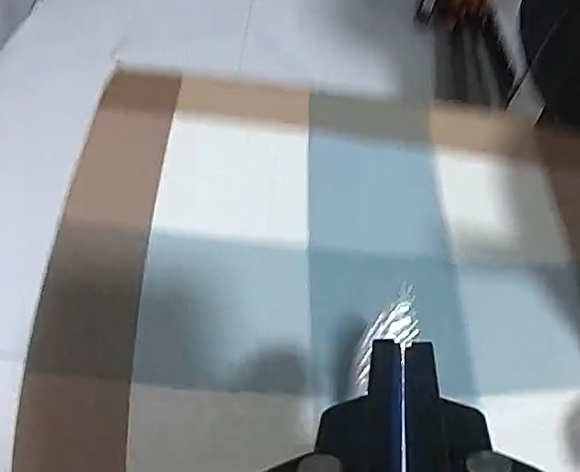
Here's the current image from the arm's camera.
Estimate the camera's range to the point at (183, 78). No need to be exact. I'd estimate 26 cm.
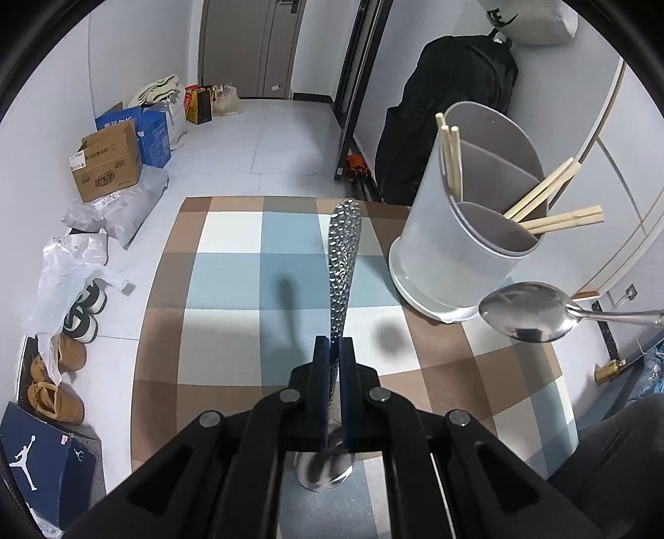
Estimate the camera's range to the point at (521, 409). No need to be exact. I'd estimate 18 cm.
